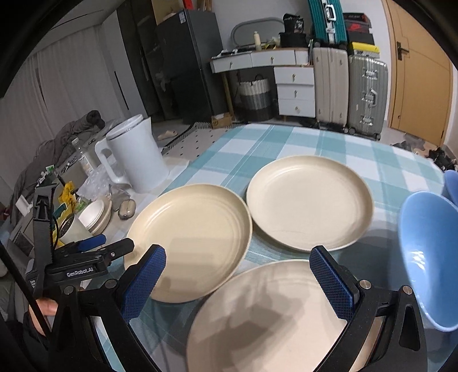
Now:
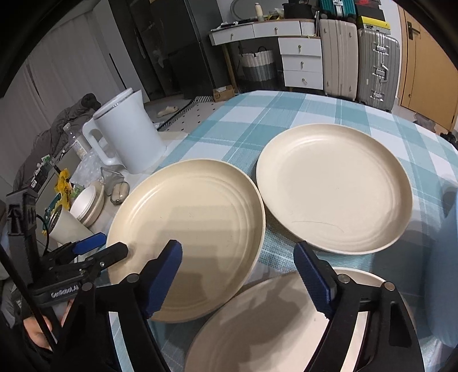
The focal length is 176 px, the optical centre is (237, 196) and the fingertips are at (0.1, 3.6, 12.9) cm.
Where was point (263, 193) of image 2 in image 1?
[251, 210]
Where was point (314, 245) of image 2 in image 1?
[293, 247]
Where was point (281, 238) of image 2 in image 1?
[264, 243]
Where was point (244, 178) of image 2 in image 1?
[237, 199]
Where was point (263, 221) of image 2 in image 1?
[250, 231]
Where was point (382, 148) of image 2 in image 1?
[352, 173]
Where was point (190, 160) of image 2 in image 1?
[193, 185]
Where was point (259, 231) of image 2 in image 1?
[246, 239]
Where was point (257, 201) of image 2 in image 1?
[247, 216]
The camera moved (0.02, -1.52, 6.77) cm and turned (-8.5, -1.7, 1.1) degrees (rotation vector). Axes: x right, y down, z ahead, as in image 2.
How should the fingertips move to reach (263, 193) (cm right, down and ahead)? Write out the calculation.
Match in image 1: (251, 210)
Lens distortion: small
Corrected for the turn = (251, 210) rotated by (8.5, 1.7, -1.1) degrees = (256, 184)
Shift in y = 184 - 193 = -9 px, too small to triangulate
Depth ≈ 20.0 cm
Right of the camera ≈ 3.0 cm
Down from the camera ≈ -0.5 cm
Offset = (right, down, depth) - fingertips = (3.0, -0.5, 20.0) - (0.1, 3.6, 12.9) = (2.9, -4.1, 7.1) cm
Is that point where the fingertips would close? no
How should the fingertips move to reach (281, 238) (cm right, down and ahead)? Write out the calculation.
Match in image 1: (264, 243)
Lens distortion: small
Corrected for the turn = (264, 243) rotated by (8.5, 1.7, -1.1) degrees = (269, 216)
Shift in y = 216 - 238 = -22 px
Pixels from centre = 216 - 196 = 20 px
Depth = (focal length · move down - pixels from centre · move ahead) / shift = (176 · (-1.52) - 20 · 6.77) / (-22) = (-267.52 - 135.4) / (-22) = -402.92 / (-22) = 18.3 cm
Right of the camera ≈ 4.9 cm
Down from the camera ≈ 4.5 cm
Offset = (right, down, depth) - fingertips = (4.9, 4.5, 18.3) - (0.1, 3.6, 12.9) = (4.8, 0.9, 5.4) cm
Is that point where the fingertips would close? no
